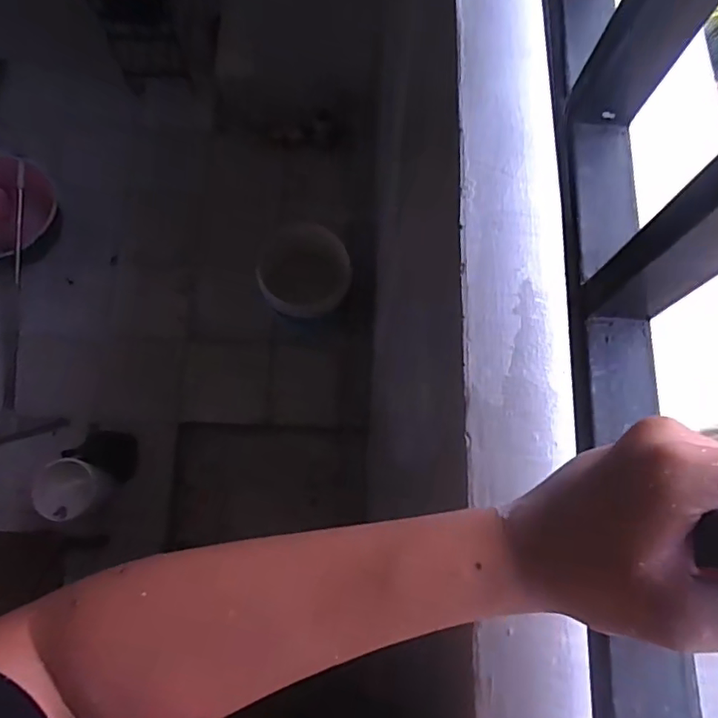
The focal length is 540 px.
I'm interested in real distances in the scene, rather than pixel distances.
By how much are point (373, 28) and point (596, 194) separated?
1976 mm

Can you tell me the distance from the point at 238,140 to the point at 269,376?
92.4cm

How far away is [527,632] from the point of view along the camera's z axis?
12.46 inches

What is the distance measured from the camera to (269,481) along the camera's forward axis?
5.187 ft

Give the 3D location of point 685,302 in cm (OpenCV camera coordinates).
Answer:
(26.2, -4.6, 43.4)

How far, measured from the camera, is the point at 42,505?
60.47 inches

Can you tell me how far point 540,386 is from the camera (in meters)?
0.36

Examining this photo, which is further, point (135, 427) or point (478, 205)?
point (135, 427)

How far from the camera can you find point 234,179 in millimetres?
2081

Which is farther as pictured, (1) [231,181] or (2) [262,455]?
(1) [231,181]

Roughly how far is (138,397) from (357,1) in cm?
158.6

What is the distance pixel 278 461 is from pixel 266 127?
128.0 cm

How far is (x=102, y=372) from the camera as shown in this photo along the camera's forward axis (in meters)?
1.92

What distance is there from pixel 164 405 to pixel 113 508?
367 millimetres

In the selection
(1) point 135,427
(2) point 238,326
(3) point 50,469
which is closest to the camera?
(3) point 50,469

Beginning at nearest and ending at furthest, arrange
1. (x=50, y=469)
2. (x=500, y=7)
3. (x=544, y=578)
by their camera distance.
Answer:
(x=544, y=578) < (x=500, y=7) < (x=50, y=469)

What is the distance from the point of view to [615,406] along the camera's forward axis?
0.27 m

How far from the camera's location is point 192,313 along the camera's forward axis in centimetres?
195.0

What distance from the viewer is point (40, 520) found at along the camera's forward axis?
155.6cm

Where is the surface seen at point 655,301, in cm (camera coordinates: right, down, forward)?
(14.7, -2.8, 26.8)

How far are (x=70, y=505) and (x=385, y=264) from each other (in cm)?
121.2

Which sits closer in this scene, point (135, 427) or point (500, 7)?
point (500, 7)

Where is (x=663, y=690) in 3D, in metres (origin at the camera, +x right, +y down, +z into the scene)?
(0.131, 0.143, 0.233)
